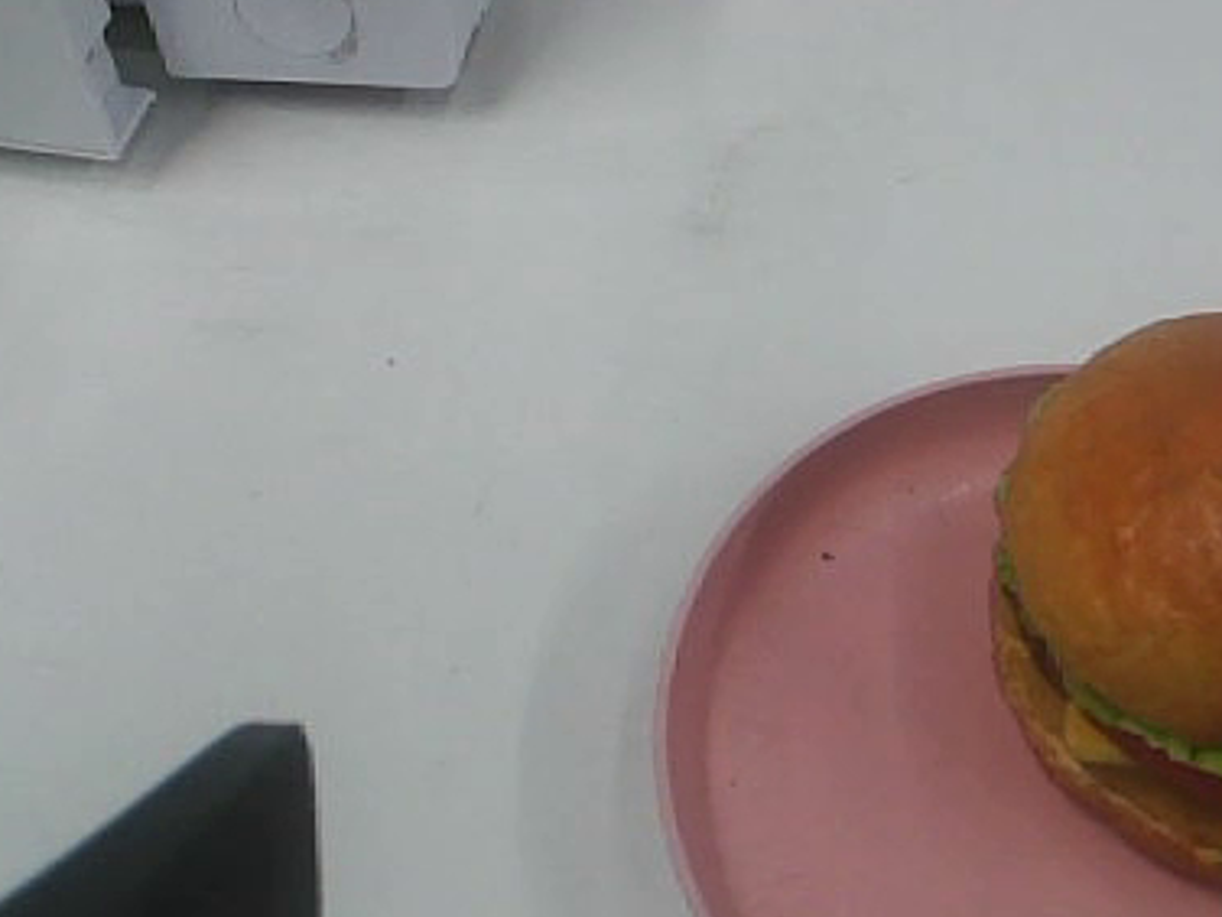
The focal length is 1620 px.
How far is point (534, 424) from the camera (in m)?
0.447
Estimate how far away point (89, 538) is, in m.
0.421
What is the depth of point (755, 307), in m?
0.477
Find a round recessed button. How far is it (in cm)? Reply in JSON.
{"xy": [297, 11], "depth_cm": 49.3}
